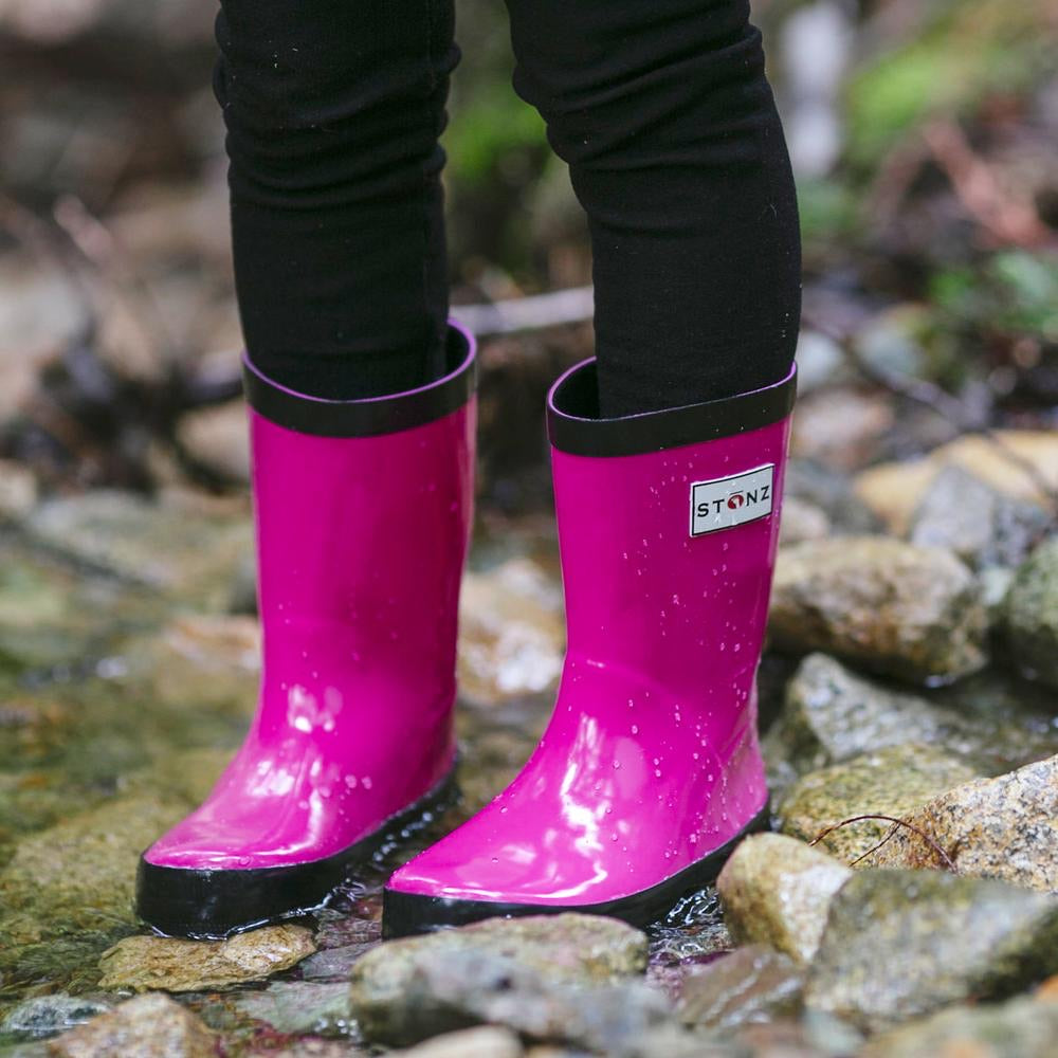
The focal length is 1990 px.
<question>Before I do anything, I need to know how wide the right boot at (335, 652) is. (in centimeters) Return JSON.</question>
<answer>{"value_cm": 7.6}</answer>
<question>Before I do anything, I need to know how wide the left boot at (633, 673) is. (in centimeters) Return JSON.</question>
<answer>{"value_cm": 6.9}</answer>
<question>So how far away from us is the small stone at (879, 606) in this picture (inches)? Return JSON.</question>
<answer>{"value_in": 35.4}</answer>
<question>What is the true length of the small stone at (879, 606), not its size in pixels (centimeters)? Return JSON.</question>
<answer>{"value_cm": 9.7}</answer>
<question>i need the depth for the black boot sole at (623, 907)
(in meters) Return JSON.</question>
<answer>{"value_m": 0.686}</answer>
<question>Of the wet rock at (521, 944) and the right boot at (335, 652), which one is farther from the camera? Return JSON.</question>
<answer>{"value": "right boot"}</answer>
